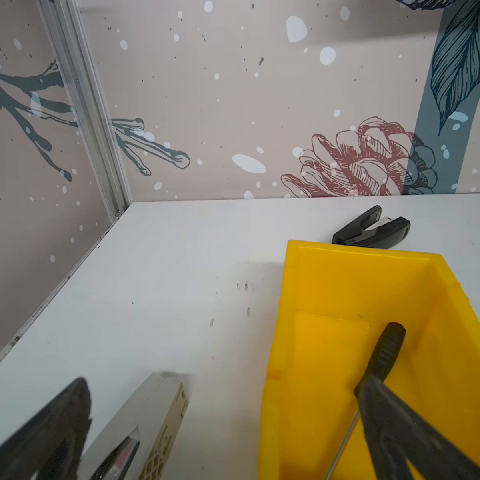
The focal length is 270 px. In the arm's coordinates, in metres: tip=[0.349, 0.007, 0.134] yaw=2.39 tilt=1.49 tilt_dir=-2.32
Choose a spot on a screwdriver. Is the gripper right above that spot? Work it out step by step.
Screwdriver: pixel (385, 354)
Going straight down, the gripper lands: below the picture
Offset right in the picture ≈ 0.124 m
Offset up in the picture ≈ 0.081 m
Picture right, in the arm's axes = (cos(yaw), sin(yaw)) = (cos(2.39), sin(2.39)) = (-0.731, 0.683)
Picture up, in the arm's axes = (-sin(yaw), cos(yaw)) = (-0.683, -0.731)
Move = offset right × picture right + offset up × picture up = 0.124 × (-0.731, 0.683) + 0.081 × (-0.683, -0.731) = (-0.146, 0.025) m
New position = tip + move = (0.349, 0.007) + (-0.146, 0.025) = (0.203, 0.032) m
Length of the move = √((-0.146)² + 0.025²) = 0.148 m
Lined up (within 0.02 m)? 0.148 ≥ 0.02, so no
